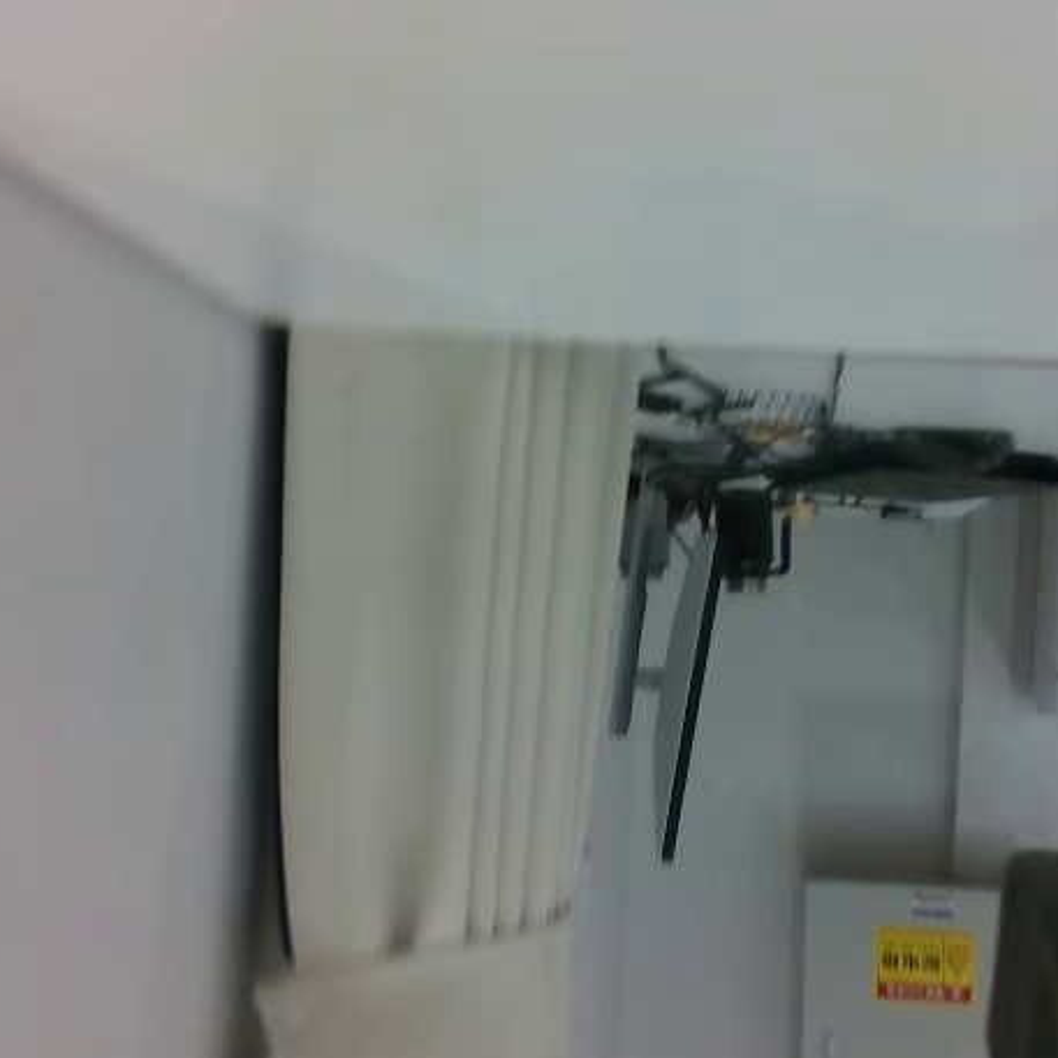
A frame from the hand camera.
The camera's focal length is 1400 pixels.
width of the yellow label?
0.16 m.
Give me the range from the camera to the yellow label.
2.40 m.
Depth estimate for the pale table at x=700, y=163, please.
0.42 m.
